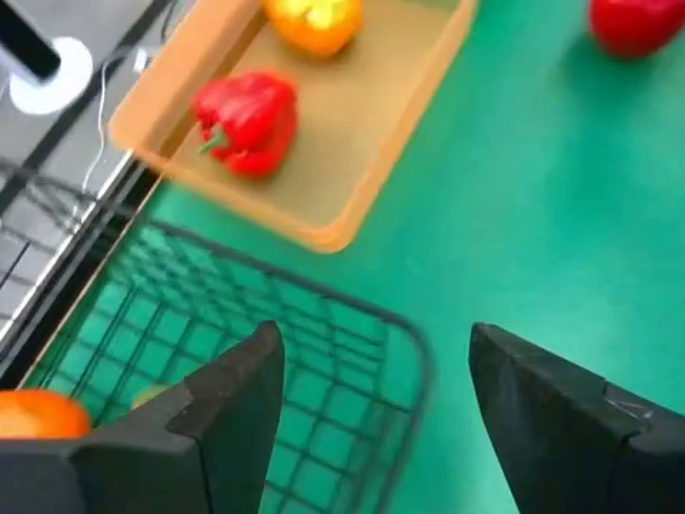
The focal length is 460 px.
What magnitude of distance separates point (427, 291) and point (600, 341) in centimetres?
11.3

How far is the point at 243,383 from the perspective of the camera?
0.243 ft

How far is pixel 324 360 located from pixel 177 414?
254 millimetres

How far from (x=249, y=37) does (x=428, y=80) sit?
0.180 metres

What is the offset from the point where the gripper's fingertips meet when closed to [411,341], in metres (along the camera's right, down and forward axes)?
(0.037, 0.037, 0.200)

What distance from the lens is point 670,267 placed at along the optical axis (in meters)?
0.304

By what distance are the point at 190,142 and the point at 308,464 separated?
0.267 m

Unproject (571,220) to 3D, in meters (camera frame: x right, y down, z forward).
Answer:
(0.159, -0.025, 0.322)

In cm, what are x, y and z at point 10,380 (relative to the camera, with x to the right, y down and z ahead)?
(-24.2, 9.0, 33.0)

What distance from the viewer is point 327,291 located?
202 millimetres

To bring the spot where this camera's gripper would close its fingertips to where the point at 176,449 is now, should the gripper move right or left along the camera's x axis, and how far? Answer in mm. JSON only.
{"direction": "left", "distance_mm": 28}

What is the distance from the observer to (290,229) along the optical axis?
29.6 cm

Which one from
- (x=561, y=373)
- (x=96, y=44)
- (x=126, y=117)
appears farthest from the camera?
(x=96, y=44)

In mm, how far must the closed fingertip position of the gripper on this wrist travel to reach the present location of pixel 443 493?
215

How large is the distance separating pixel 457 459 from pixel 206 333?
7.41 inches

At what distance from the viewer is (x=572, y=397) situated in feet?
0.226

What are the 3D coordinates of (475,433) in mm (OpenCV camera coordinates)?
(83, 110, 287)

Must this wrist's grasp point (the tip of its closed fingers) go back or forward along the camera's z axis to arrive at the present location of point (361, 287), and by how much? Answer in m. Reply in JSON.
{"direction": "forward", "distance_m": 0.217}

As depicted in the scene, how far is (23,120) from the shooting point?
5.030 feet

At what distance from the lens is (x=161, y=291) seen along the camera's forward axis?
0.344m

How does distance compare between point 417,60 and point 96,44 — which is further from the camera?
point 96,44

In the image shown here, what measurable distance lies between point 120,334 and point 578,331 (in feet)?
1.048

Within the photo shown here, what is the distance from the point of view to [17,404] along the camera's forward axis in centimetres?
26.7

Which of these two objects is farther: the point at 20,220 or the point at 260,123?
the point at 20,220

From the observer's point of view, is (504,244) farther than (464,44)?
No

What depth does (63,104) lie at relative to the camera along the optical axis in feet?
4.957

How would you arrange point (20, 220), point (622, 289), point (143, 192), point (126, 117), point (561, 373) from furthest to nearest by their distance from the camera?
point (20, 220) > point (143, 192) > point (126, 117) > point (622, 289) > point (561, 373)
